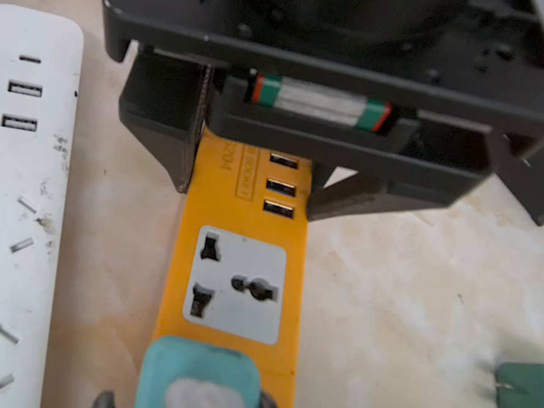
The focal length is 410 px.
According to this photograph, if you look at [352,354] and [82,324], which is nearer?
[82,324]

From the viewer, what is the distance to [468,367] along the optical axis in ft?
0.824

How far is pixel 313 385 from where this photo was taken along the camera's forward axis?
0.200 meters

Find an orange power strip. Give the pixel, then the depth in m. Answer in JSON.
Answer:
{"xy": [172, 282], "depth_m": 0.146}

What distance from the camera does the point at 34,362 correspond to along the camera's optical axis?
0.122m

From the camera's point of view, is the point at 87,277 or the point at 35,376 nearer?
the point at 35,376

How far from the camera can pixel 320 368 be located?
0.204 m

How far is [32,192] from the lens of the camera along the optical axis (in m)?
0.134

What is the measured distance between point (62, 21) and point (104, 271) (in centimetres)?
10.1

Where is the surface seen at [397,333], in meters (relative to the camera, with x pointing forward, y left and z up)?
(0.234, -0.061, -0.061)

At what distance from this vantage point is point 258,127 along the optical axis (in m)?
0.102

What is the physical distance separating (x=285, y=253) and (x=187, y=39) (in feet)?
0.332

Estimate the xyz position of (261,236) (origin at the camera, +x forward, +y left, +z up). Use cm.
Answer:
(16.7, 0.5, -1.2)

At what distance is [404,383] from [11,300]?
0.617ft

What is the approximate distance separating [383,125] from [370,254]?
0.144 m

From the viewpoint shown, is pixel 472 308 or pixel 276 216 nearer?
pixel 276 216

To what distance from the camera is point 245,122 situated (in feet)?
0.333

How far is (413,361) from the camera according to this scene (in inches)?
9.19
